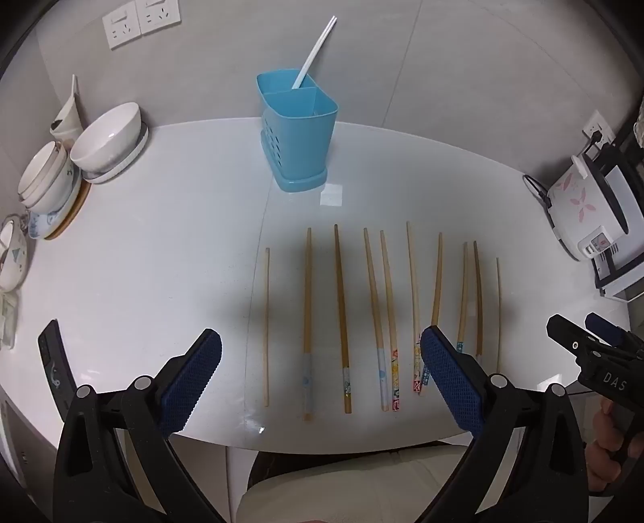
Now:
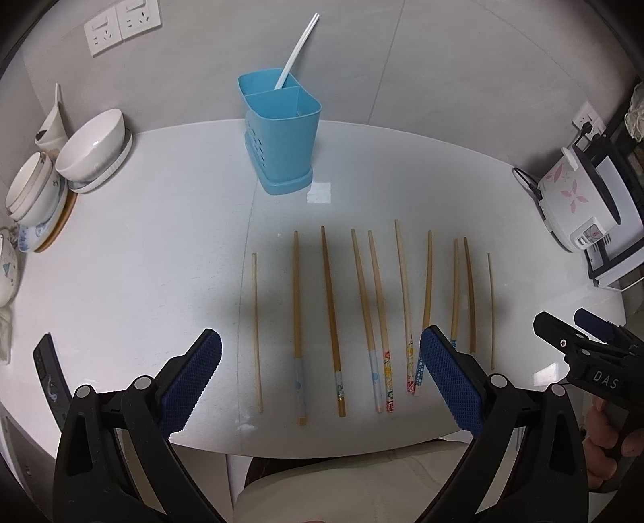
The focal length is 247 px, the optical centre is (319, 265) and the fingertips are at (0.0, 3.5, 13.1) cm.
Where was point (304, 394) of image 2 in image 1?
[311, 390]
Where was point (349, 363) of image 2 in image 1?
[357, 360]
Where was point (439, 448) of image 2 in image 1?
[444, 452]
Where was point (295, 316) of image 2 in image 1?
[305, 312]
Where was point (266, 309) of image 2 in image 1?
[277, 303]
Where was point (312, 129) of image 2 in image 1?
[328, 129]
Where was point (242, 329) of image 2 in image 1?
[252, 323]
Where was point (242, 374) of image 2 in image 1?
[250, 368]
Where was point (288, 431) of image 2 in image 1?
[294, 426]
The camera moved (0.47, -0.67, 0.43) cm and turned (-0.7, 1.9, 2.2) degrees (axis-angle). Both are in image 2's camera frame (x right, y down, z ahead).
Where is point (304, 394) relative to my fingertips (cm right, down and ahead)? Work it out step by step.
Same point in image 1: (311, 390)
Lens distortion: too large to triangulate
Estimated depth: about 24.7 cm
Right of the camera: about -1.6 cm
Down from the camera: about 14.3 cm
Offset = (right, down, depth) - fingertips = (-1.6, 14.3, 24.7) - (0.0, 3.5, 13.1) = (-1.6, 10.8, 11.6) cm
Between the fingers? no
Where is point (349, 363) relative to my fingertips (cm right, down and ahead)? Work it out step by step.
Same point in image 1: (357, 360)
Lens distortion: small
With the camera's turn undone = (357, 360) rotated by (0.7, -1.9, -2.2) degrees = (352, 355)
Disparity in y = 355 - 363 = -8 px, too small to triangulate
Estimated depth: about 26.6 cm
Right of the camera: about 3.4 cm
Down from the camera: about 11.2 cm
Offset = (right, down, depth) - fingertips = (3.4, 11.2, 26.6) - (0.0, 3.5, 13.1) = (3.4, 7.7, 13.5) cm
Between the fingers? no
